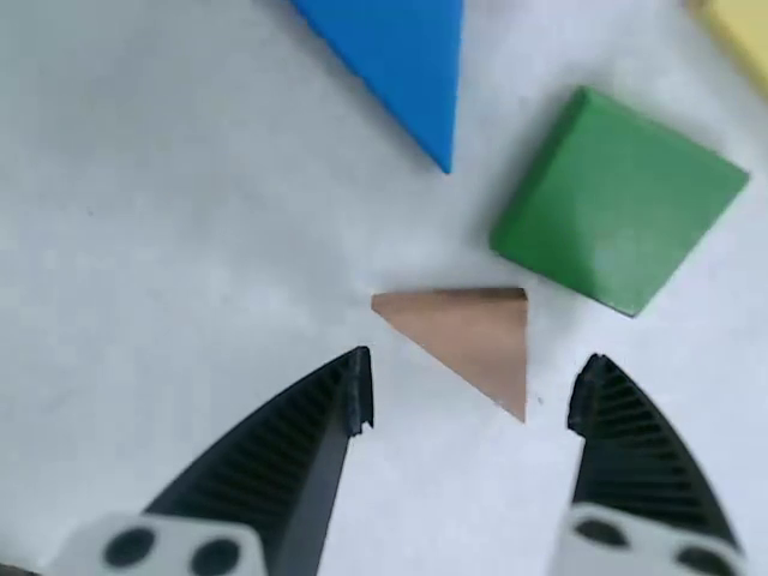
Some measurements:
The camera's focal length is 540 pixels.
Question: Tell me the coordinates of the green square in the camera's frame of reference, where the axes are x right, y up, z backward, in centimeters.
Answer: 4.4, 1.8, -10.9

